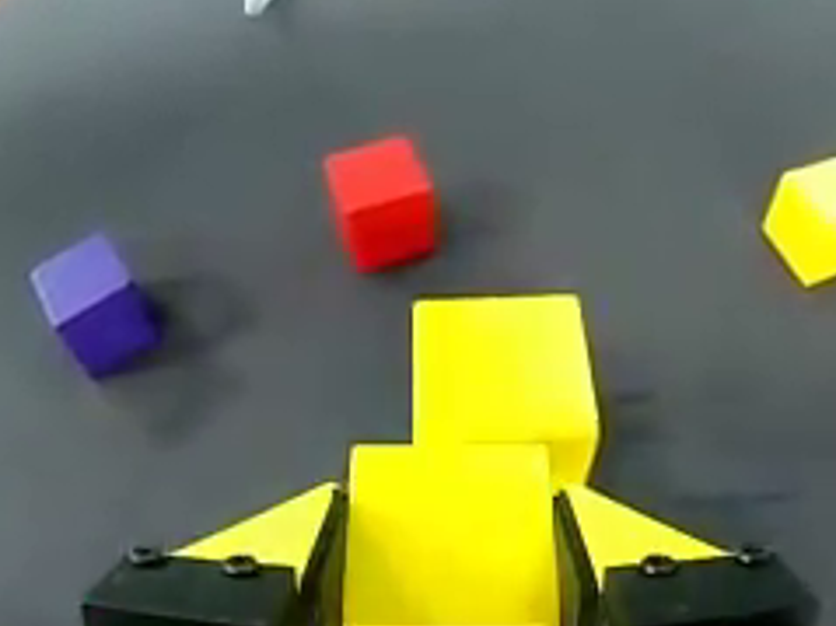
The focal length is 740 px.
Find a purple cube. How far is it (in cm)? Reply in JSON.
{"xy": [99, 313], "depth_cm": 21.1}
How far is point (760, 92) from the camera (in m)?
0.329
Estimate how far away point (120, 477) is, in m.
0.197
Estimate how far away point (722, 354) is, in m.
0.229
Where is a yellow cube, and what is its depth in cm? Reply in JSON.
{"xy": [505, 375], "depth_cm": 12.2}
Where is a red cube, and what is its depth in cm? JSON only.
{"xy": [379, 183], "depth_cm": 24.3}
